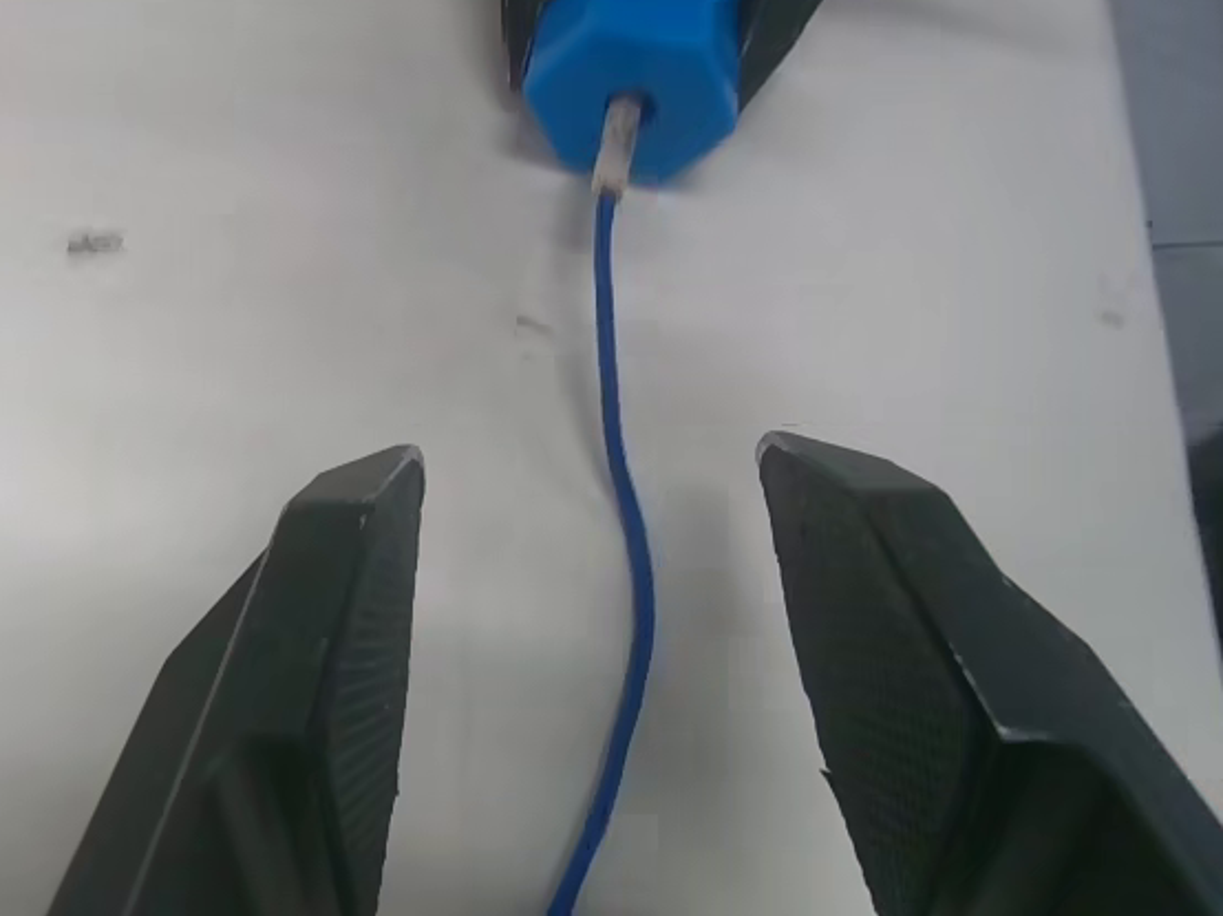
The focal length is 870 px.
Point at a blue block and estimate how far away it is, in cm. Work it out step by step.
Position in the image: (641, 14)
Opposite edges: (540, 24), (735, 59)
Span in pixels = √((735 − 540)² + (59 − 24)²) = 198 px
True span ≈ 2.9 cm
Depth = focal length × true span / span in pixels = 870 × 2.9 / 198 = 12.7 cm
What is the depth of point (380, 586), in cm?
7.5
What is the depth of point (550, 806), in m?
0.099
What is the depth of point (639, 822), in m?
0.098
